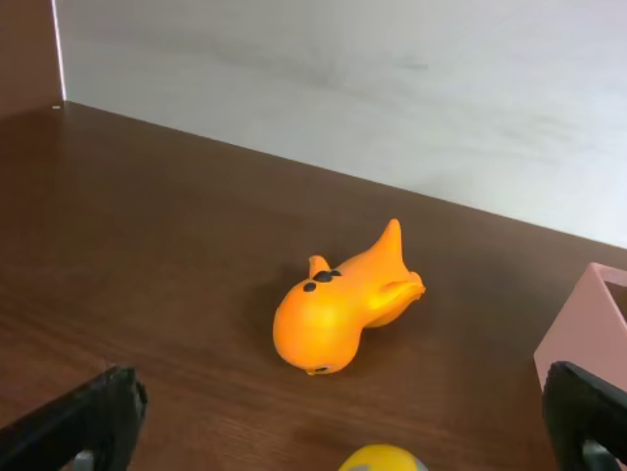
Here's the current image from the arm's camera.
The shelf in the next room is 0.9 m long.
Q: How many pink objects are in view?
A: One
Q: Is the point at (457, 145) nearer than 20 cm to the camera or not? Yes or no?
A: no
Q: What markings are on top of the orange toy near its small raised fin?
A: Dark spots
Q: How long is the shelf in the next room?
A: The shelf in the next room is 0.9 m long.
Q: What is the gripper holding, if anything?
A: The gripper isn't holding anything.
